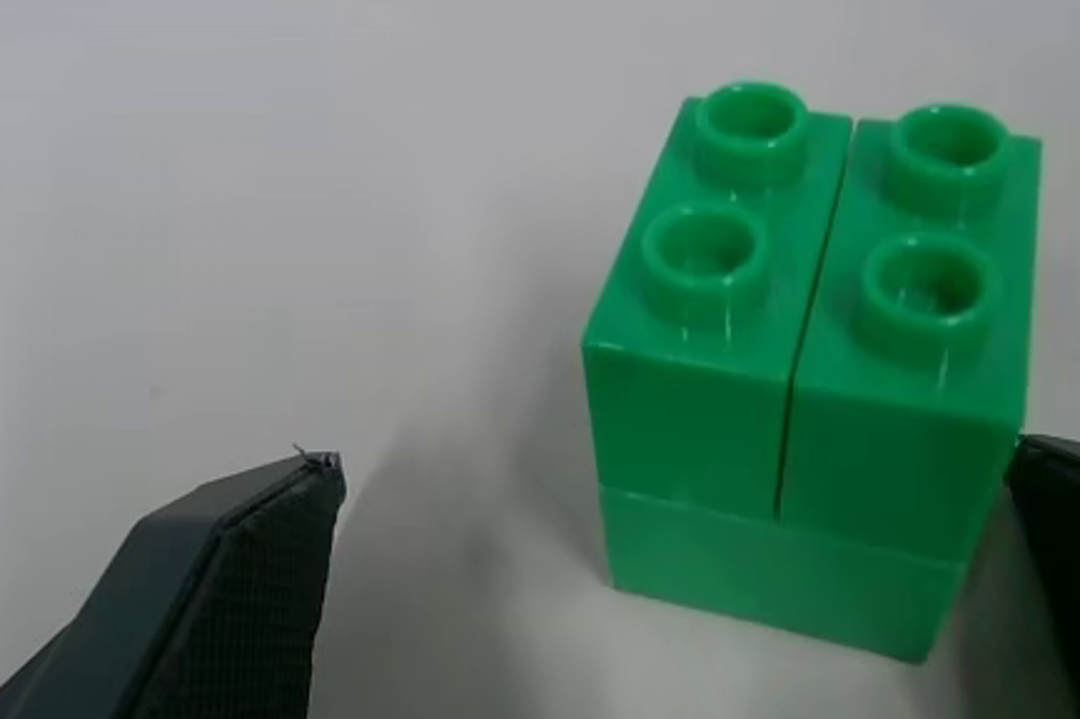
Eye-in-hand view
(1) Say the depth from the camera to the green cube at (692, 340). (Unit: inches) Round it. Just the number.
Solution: 3
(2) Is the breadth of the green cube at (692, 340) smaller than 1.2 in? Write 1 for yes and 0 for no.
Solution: 1
